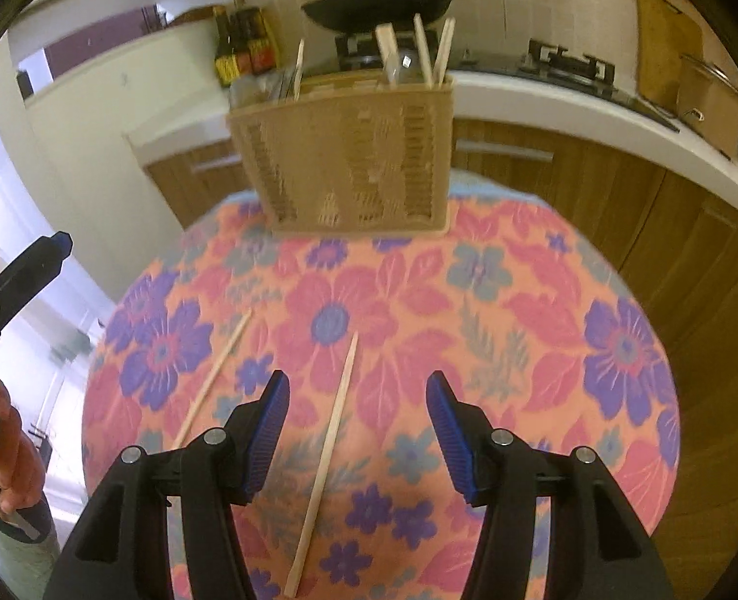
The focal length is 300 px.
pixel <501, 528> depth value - 44 millimeters
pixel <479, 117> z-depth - 317 millimeters
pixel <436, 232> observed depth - 276 millimeters
